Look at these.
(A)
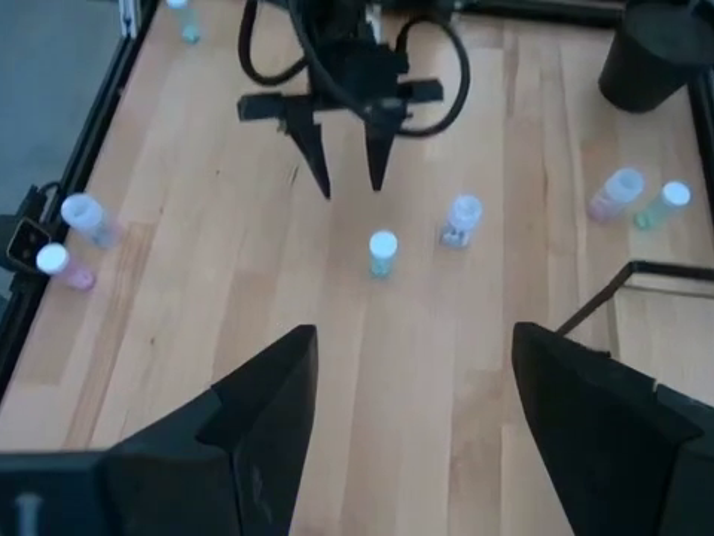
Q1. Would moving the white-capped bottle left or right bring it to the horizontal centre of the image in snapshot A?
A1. right

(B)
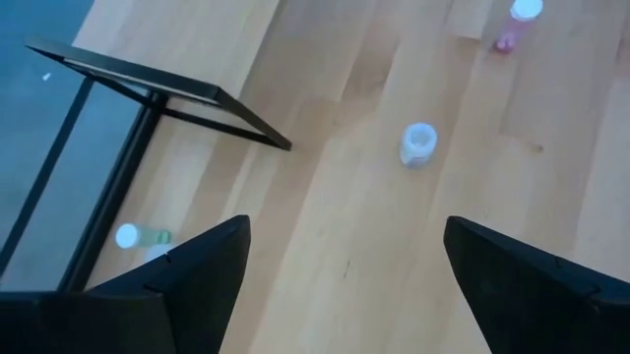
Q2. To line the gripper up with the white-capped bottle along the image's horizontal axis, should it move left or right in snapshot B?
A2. right

